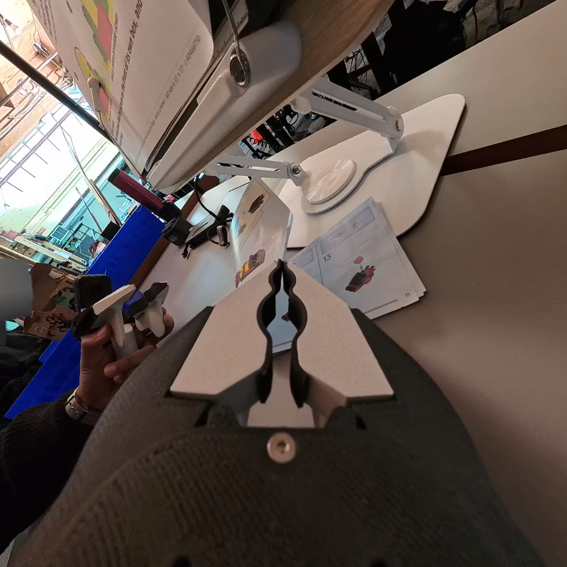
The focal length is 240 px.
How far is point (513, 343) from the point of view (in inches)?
4.19

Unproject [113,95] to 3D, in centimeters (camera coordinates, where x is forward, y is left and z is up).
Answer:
(20.6, 14.7, 16.3)

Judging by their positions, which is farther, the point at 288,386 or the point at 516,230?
the point at 288,386

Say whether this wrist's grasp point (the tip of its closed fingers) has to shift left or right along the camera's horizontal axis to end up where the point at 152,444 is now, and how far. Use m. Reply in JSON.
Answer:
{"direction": "left", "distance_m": 0.030}

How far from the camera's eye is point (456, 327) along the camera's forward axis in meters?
0.12

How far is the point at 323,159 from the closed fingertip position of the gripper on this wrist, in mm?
235

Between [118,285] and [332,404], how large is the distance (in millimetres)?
874

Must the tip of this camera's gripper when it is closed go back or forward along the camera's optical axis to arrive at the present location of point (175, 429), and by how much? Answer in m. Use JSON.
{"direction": "back", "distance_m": 0.096}

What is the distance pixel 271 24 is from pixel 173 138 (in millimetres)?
121

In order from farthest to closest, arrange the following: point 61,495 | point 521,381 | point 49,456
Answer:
point 49,456
point 521,381
point 61,495

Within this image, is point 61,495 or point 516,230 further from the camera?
point 516,230

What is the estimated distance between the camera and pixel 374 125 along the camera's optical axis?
194 millimetres

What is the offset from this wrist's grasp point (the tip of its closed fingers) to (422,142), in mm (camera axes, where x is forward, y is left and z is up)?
(56, -122, 109)

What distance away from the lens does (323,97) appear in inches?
6.20

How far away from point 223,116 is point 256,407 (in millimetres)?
194

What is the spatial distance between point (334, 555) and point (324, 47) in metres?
0.14

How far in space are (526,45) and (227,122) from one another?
25.5cm

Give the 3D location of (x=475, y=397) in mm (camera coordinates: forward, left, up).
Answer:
(106, -86, -51)

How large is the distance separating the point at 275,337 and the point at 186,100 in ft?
0.59

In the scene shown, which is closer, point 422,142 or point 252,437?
point 252,437

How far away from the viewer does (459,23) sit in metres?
1.33

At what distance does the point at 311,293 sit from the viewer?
10.3 cm

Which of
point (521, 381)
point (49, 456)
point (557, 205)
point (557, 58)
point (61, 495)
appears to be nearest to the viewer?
point (61, 495)

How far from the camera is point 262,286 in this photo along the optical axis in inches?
4.21

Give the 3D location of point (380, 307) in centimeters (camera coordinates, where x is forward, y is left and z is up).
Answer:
(15.8, -6.4, -1.6)

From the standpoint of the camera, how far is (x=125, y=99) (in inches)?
7.53

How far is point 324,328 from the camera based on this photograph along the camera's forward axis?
0.279ft
